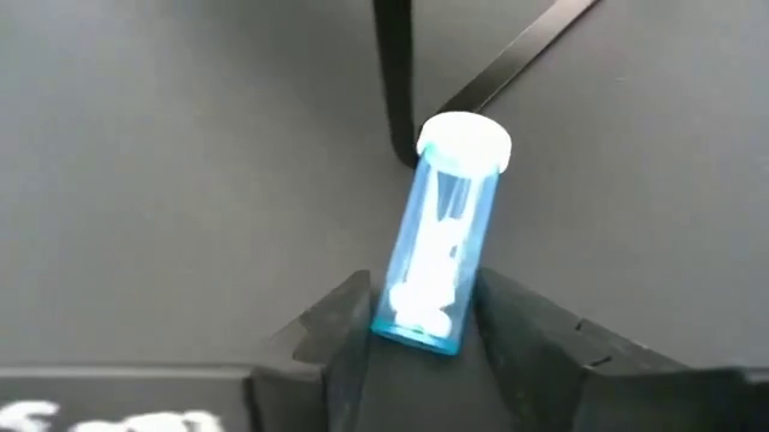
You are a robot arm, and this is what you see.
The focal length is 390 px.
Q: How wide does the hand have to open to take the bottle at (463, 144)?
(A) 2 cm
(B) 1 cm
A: (A) 2 cm
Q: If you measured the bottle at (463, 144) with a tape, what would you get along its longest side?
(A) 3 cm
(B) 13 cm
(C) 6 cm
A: (C) 6 cm
